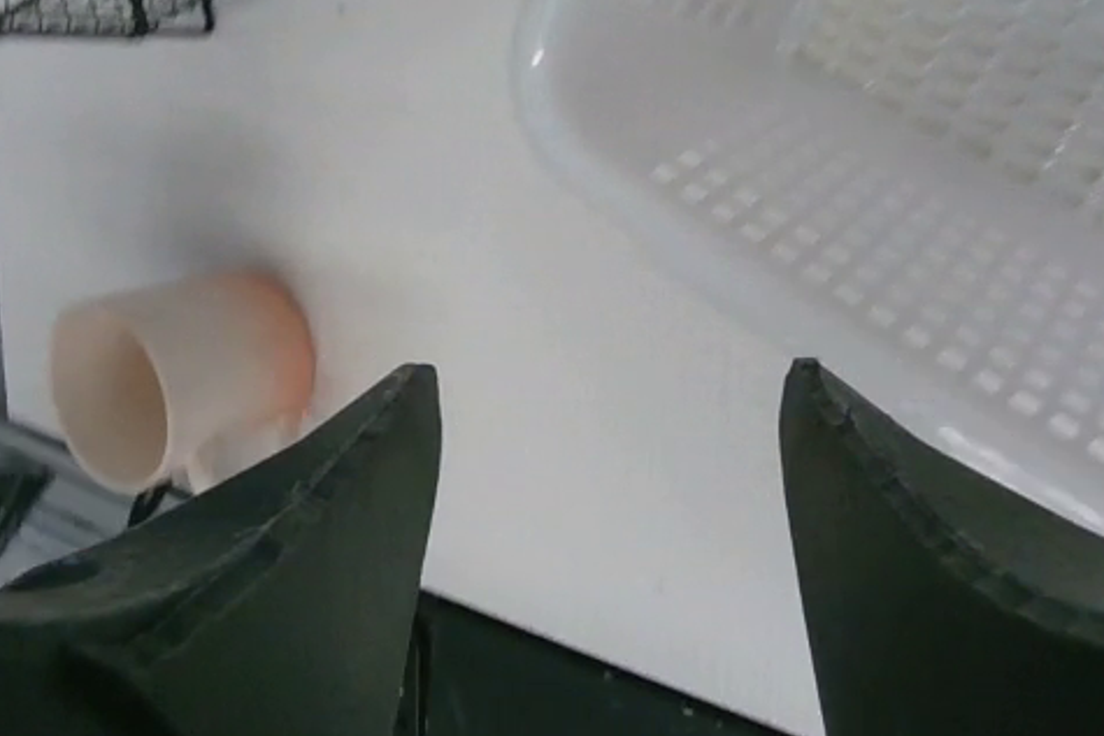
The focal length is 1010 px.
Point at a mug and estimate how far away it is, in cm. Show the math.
Location: (184, 356)
Endpoints: (59, 413), (311, 359)
Span in the image = sqrt((311 - 59)^2 + (413 - 359)^2) = 258 px
Physical span ≈ 11.6 cm
Depth = focal length * physical span / span in the image = 1010 * 11.6 / 258 = 45.4 cm
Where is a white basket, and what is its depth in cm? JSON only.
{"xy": [1026, 163], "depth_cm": 32.2}
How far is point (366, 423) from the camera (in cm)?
11.2
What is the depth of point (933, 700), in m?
0.079
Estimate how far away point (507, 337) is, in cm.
43.7
